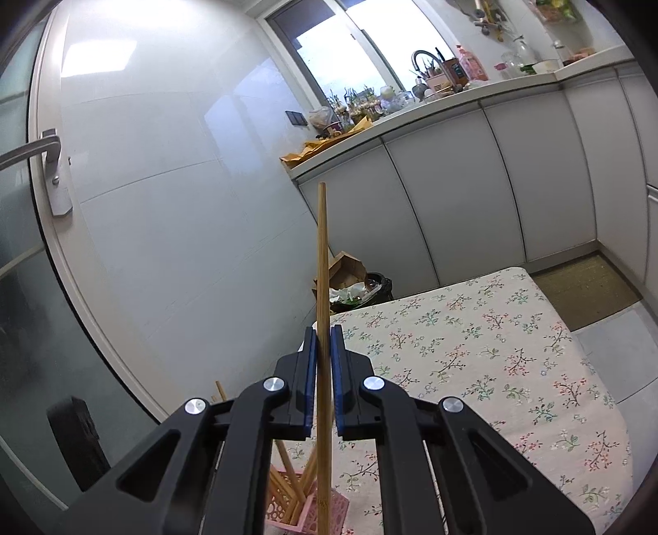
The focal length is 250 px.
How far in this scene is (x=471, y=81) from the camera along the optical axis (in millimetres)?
849

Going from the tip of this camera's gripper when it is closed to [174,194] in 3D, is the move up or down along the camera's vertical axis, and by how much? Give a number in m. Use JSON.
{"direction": "up", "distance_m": 0.237}

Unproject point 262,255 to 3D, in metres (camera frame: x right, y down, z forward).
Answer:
(-0.190, -0.054, 0.766)

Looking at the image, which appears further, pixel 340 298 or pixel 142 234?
pixel 340 298

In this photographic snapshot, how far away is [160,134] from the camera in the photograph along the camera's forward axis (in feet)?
1.697

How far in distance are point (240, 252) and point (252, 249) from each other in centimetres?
5.3

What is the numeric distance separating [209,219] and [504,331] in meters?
0.725

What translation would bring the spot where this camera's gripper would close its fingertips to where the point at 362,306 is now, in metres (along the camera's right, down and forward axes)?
(0.118, 0.067, 0.639)

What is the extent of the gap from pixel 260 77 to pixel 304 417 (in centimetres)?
146.2

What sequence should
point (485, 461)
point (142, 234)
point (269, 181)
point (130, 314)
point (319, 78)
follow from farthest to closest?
point (319, 78) > point (269, 181) > point (142, 234) > point (130, 314) > point (485, 461)

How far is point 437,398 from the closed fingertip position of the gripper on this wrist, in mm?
304

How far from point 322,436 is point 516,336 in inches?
15.74

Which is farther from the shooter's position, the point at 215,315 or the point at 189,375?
the point at 215,315

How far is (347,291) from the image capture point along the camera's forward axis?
798 millimetres

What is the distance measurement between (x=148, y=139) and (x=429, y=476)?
772mm

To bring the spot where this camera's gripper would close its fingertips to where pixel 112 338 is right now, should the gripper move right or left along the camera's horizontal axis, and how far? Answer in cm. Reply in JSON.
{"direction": "left", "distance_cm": 30.5}

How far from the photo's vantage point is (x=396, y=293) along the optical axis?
107.5 cm

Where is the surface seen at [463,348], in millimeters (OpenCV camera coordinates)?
(244, 132, 383)

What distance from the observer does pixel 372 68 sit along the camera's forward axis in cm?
118.4

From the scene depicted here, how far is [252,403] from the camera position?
0.070m

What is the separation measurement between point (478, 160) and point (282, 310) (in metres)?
0.846

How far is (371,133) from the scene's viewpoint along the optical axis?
79.6cm

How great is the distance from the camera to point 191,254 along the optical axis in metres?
0.561

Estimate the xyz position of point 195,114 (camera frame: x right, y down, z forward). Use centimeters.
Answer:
(-42.1, -51.8, 63.1)

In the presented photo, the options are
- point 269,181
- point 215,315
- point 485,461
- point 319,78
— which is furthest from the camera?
point 319,78

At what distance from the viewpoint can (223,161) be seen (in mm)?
707
